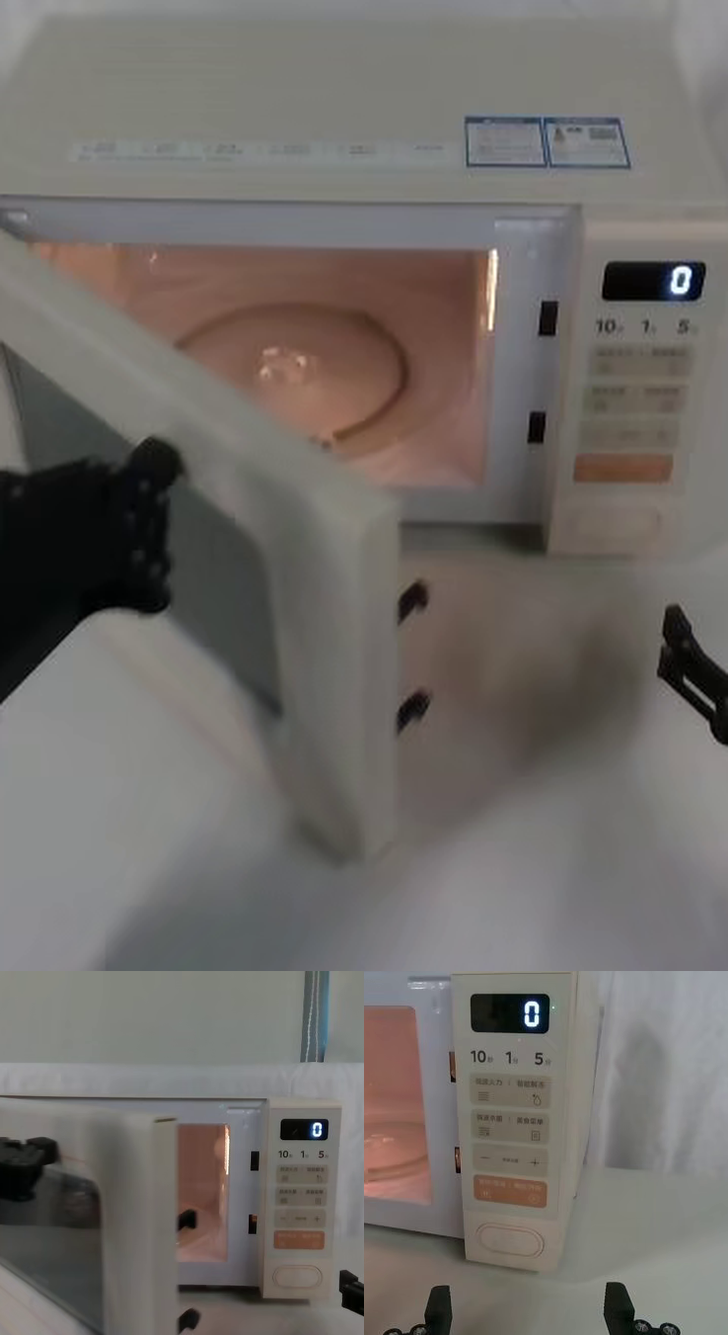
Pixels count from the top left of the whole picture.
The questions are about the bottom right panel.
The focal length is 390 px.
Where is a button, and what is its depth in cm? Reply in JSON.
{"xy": [507, 1239], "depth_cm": 32.4}
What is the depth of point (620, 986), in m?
0.537
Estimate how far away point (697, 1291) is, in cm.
33.0
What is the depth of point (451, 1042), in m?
0.269
